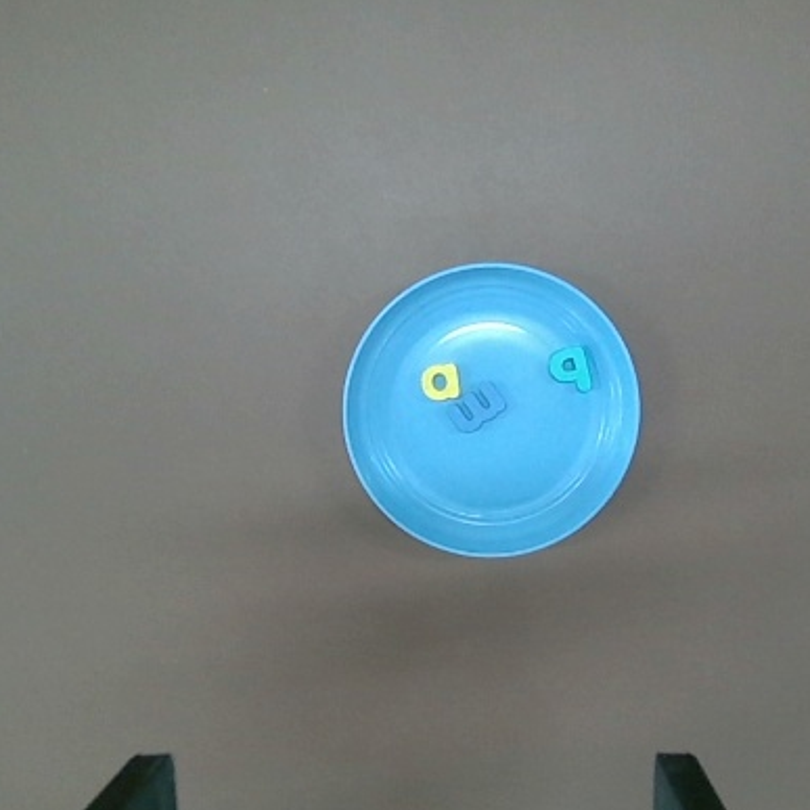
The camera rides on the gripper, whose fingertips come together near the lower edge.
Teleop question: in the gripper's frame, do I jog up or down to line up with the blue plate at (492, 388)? Up.
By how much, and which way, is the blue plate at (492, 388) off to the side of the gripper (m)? Right by 0.026 m.
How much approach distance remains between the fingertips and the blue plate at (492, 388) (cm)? 40.1 cm.
